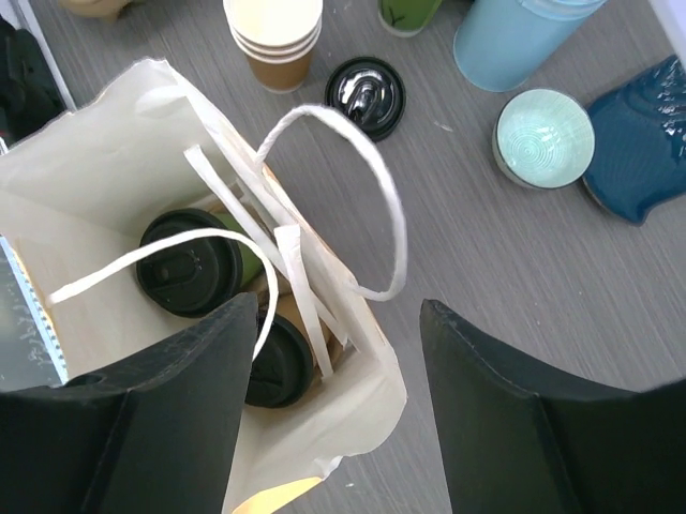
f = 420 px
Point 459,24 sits 20.2 inches from the camera.
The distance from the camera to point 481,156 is 19.6 inches.
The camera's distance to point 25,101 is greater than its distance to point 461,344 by 11.6 inches.
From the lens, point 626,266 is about 19.8 inches away.
